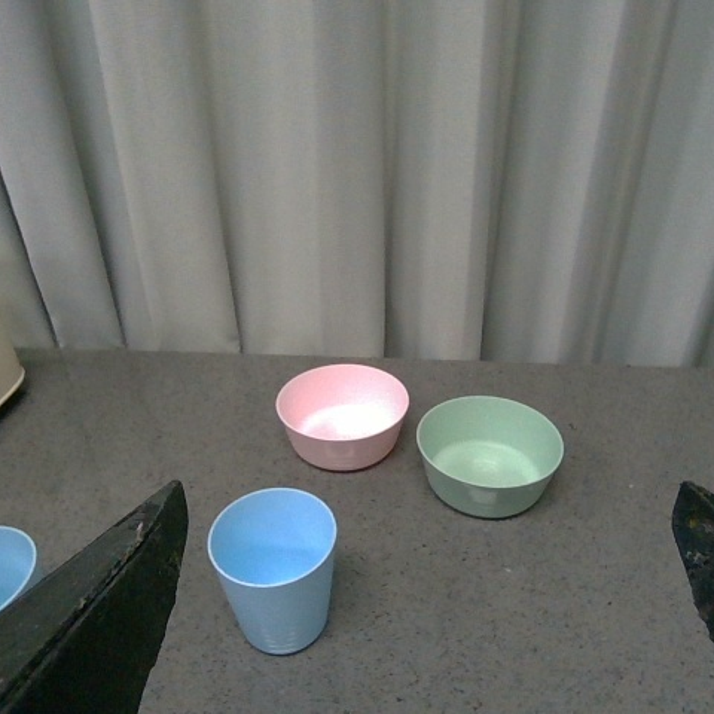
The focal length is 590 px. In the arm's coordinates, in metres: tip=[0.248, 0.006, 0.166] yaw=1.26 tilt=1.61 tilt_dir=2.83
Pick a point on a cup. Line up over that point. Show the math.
Cup: pixel (271, 542)
Going straight down, the gripper lands: below the picture
Offset right in the picture ≈ -0.082 m
Offset up in the picture ≈ 0.220 m
Picture right, in the arm's axes = (cos(yaw), sin(yaw)) = (cos(1.26), sin(1.26)) = (0.306, 0.952)
Picture up, in the arm's axes = (-sin(yaw), cos(yaw)) = (-0.952, 0.306)
Move = offset right · picture right + offset up · picture up = -0.082 · (0.306, 0.952) + 0.220 · (-0.952, 0.306) = (-0.235, -0.011) m
Goal = tip + move = (0.248, 0.006) + (-0.235, -0.011) = (0.013, -0.005) m
Distance to move = √((-0.235)² + (-0.011)²) = 0.235 m
Lined up to begin with (within 0.02 m)? 0.235 ≥ 0.02, so no
